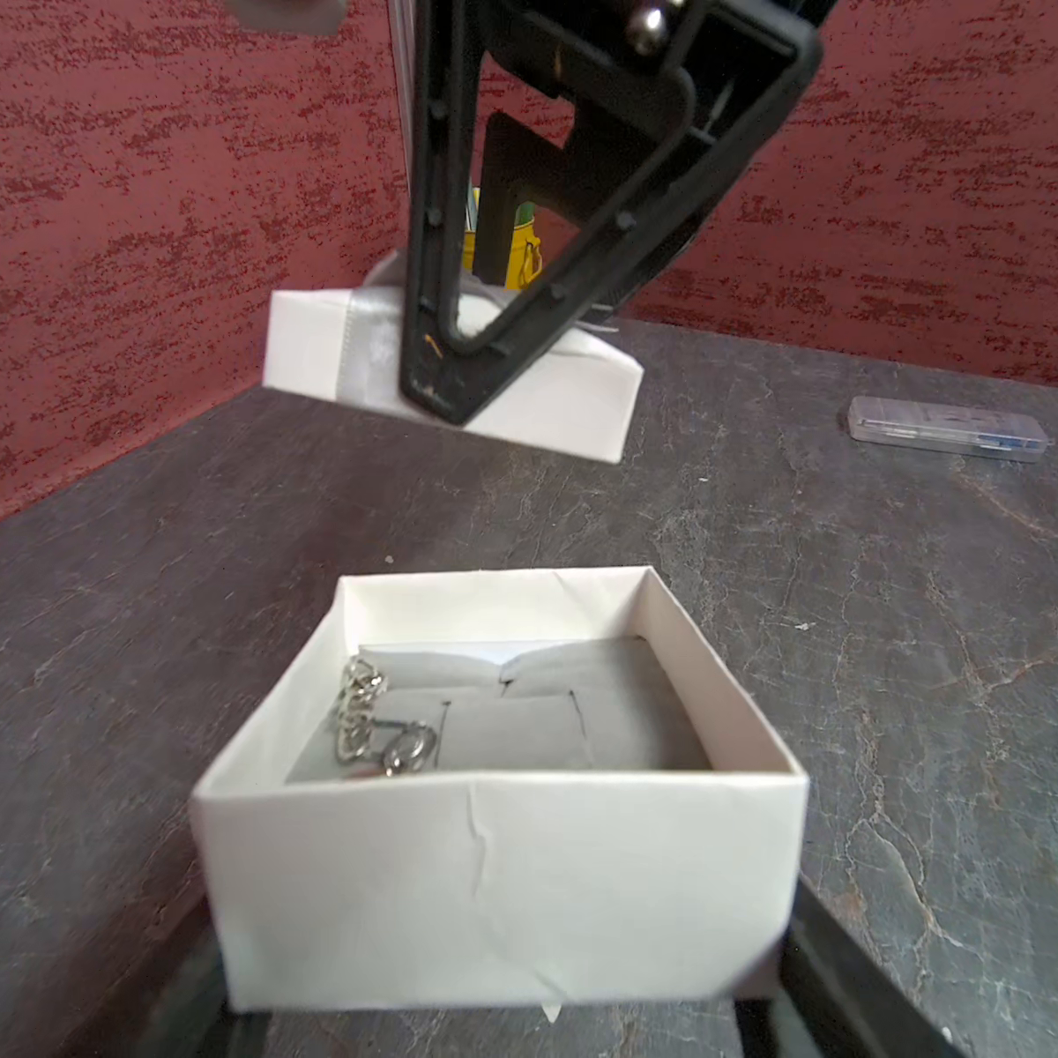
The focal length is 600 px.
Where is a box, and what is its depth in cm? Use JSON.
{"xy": [497, 879], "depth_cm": 7.0}
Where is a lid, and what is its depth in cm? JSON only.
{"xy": [321, 352], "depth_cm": 12.9}
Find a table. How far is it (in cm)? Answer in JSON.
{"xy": [944, 642], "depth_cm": 31.5}
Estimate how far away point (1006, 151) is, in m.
0.497
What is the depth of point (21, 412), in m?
0.454
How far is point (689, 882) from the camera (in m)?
0.069
